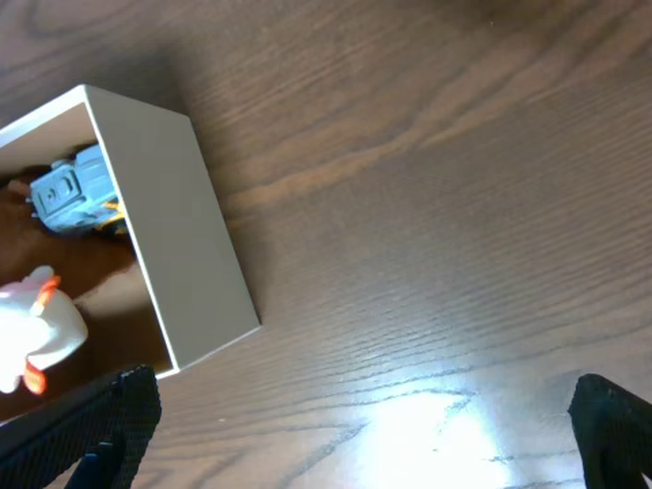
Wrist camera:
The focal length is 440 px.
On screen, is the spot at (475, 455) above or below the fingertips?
Below.
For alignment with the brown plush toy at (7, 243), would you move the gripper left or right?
Left.
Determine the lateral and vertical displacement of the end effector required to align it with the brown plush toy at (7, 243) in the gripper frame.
Left by 26 centimeters and down by 6 centimeters.
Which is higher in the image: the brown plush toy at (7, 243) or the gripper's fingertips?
The brown plush toy at (7, 243).
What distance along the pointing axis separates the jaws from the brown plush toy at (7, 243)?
Approx. 22 centimeters.
